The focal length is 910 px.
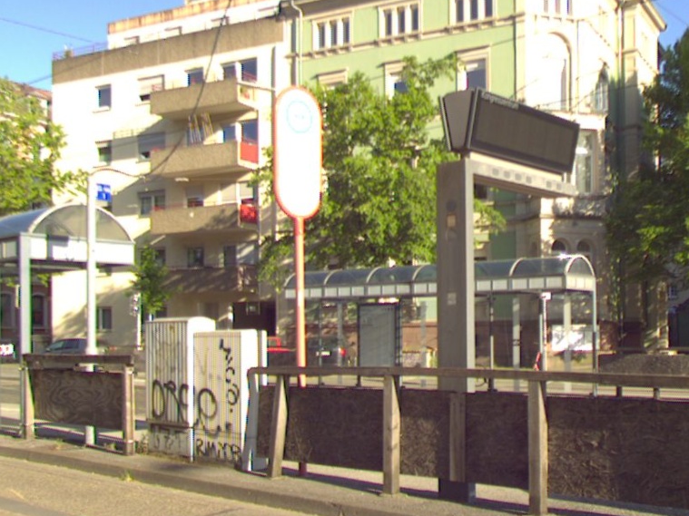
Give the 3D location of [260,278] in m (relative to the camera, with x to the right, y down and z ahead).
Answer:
(-3.11, 0.78, 34.39)

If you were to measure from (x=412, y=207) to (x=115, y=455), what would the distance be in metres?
21.0

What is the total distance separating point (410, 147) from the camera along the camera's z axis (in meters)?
38.0

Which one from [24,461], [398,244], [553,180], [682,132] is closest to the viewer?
[553,180]

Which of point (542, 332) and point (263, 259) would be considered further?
point (263, 259)

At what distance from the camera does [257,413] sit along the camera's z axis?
8780mm

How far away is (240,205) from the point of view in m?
42.9

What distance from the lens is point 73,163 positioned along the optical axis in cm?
4838

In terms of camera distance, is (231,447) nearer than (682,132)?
Yes

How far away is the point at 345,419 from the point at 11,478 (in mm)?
3771

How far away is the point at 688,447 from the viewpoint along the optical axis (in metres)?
5.61

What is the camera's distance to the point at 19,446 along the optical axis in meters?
11.1

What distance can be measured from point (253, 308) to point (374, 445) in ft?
132

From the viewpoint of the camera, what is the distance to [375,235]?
3030 cm

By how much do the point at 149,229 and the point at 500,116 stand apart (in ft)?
129

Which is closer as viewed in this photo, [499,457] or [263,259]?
[499,457]

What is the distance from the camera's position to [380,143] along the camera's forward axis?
106ft

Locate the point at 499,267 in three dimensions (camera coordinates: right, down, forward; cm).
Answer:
(622, 35, 3581)

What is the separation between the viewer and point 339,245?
36002 mm

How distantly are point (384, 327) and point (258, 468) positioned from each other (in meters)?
14.2

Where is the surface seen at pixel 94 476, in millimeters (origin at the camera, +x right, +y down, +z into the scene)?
(-2533, 2168, 9258)

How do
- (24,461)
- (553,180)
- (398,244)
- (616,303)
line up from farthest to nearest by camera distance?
(616,303) → (398,244) → (24,461) → (553,180)

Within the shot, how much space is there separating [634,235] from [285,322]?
52.7 ft
